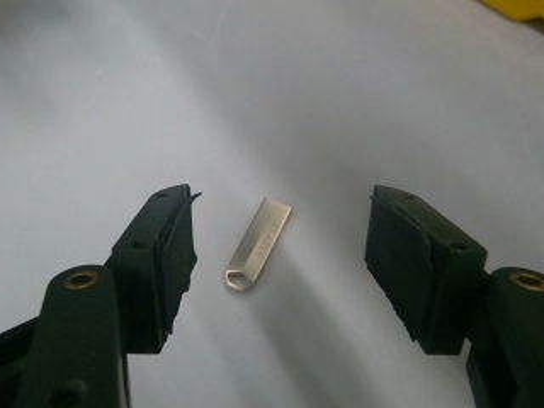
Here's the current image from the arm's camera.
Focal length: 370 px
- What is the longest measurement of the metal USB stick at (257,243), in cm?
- Along its longest axis, the metal USB stick at (257,243) measures 3.9 cm.
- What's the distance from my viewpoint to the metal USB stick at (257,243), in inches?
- The camera is separated from the metal USB stick at (257,243) by 5.7 in.
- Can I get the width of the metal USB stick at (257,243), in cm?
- The breadth of the metal USB stick at (257,243) is about 1.2 cm.
